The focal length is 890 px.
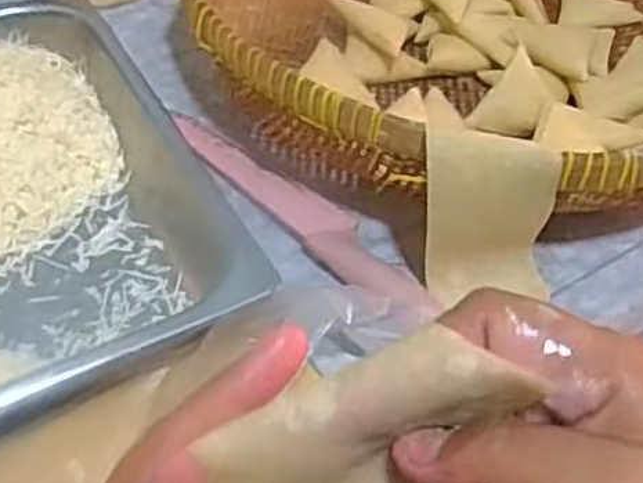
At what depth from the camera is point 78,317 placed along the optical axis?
19.79 inches

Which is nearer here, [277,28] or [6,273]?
[6,273]

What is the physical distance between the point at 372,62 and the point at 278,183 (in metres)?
0.15

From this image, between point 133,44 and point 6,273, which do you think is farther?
point 133,44

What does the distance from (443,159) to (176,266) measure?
17.2 centimetres

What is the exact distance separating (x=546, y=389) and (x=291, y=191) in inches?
14.65

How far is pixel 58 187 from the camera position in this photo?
0.56 m

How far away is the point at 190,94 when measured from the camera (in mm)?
643

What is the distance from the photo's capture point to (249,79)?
51.1 centimetres

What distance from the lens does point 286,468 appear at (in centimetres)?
22.9

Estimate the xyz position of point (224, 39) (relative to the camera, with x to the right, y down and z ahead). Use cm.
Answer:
(-5.5, -11.8, 51.6)

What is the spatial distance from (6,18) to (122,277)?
0.23m

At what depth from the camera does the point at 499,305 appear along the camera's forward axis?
207 millimetres

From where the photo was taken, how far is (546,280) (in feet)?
1.70

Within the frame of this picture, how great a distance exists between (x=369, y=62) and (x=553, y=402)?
48.4cm

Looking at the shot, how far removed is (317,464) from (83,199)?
0.37 m

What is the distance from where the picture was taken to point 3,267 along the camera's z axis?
525 mm

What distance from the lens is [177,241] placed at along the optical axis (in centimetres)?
52.3

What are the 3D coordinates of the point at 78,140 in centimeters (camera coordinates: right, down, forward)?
(-15.1, -6.5, 56.9)

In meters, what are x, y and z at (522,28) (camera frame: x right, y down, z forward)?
(0.151, -0.161, 0.646)
